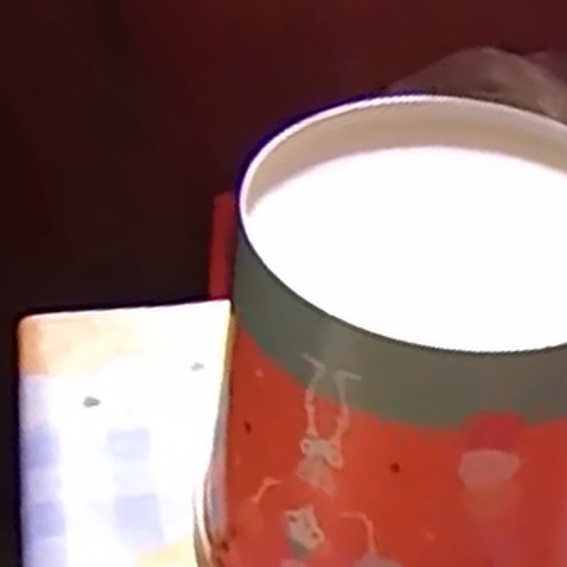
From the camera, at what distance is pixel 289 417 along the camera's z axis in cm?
36.1

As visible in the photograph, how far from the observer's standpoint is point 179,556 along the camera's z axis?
0.51 metres

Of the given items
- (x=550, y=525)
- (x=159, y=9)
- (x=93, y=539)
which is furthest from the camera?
(x=159, y=9)

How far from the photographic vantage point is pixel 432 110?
1.378 feet

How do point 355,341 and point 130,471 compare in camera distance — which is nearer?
point 355,341

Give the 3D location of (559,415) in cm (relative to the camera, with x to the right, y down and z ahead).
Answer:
(7.9, 3.8, 34.6)

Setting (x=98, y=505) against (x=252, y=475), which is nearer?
(x=252, y=475)

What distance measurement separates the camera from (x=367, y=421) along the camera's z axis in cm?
34.7

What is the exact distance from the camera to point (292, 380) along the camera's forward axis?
1.156ft

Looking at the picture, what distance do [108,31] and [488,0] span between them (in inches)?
12.92

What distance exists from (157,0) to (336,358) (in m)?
0.71

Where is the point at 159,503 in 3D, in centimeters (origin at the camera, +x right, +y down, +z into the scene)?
(-5.6, 9.9, 54.4)

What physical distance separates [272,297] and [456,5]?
795 mm

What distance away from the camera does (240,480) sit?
396 millimetres

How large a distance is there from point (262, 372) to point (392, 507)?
5.6 cm

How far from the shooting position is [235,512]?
15.93 inches

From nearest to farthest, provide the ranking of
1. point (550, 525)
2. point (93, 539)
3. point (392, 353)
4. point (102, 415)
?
point (392, 353) → point (550, 525) → point (93, 539) → point (102, 415)

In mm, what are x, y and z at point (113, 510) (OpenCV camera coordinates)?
(-75, 100, 536)

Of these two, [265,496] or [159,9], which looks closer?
[265,496]

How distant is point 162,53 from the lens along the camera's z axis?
1.05 metres

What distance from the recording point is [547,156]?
1.334 feet

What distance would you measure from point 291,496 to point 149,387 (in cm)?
23.1

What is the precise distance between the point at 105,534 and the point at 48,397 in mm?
88
